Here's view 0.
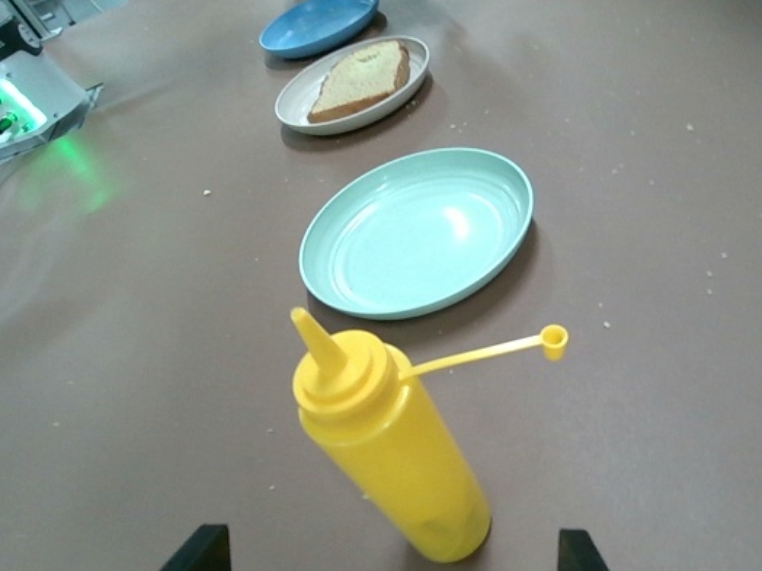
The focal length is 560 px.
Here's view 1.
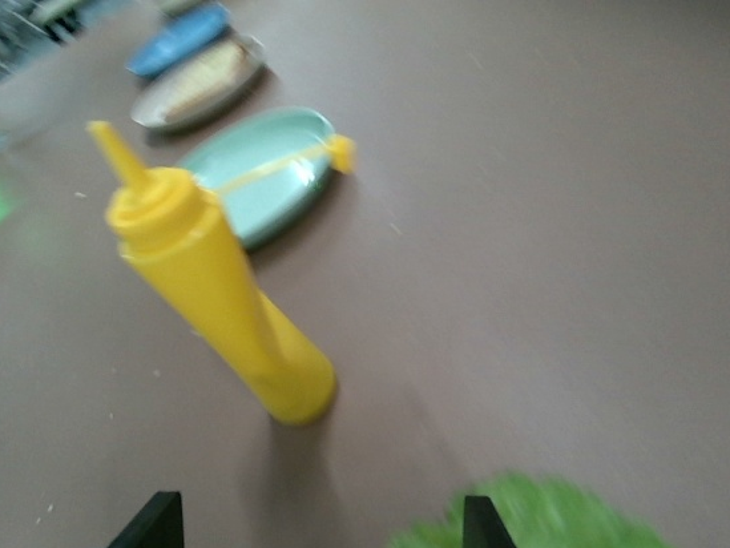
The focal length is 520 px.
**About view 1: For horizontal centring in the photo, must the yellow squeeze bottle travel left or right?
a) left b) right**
b) right

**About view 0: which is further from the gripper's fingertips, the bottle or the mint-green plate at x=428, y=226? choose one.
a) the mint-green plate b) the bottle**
a) the mint-green plate

